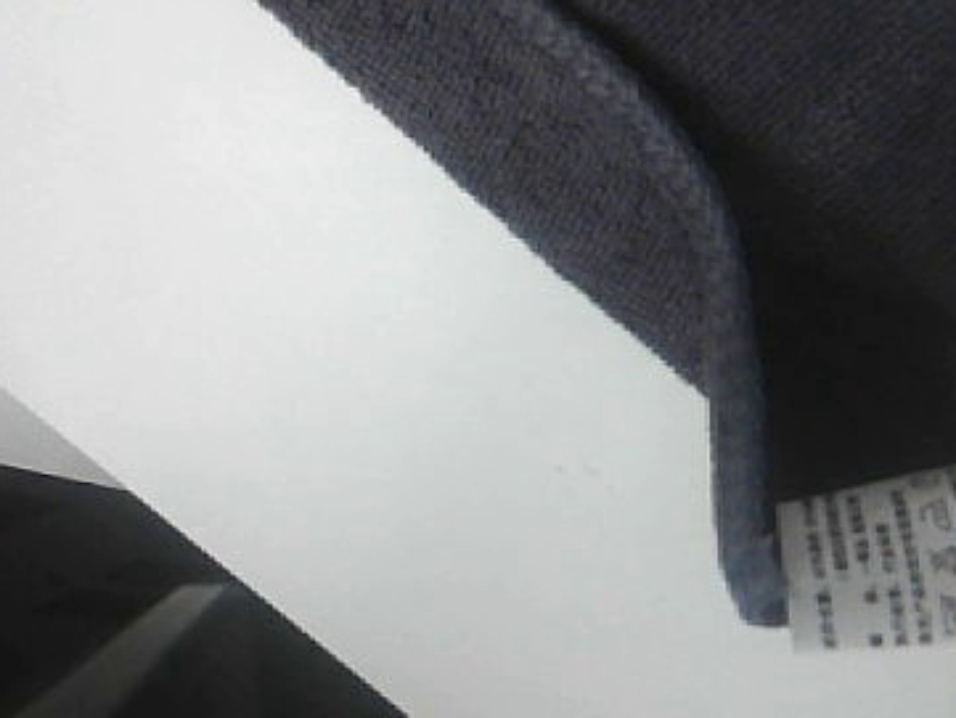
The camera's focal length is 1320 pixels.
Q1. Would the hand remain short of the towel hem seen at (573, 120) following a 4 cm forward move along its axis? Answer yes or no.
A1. Yes.

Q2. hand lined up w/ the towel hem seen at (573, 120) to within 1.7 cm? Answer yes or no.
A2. No.

